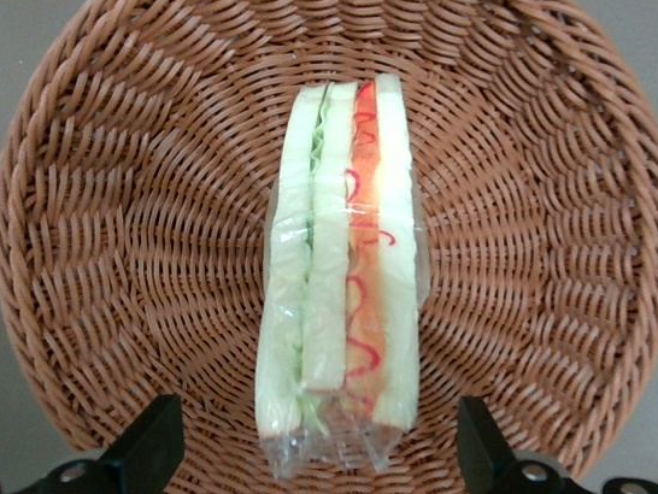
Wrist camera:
Estimate the distance from the camera to the basket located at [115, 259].

9.5 inches, roughly.

Is the basket leftward or rightward of the gripper?

Hmm, left.

Relative to the claw's center line in the wrist camera, how far up or down is the basket?

About 1.4 inches up.

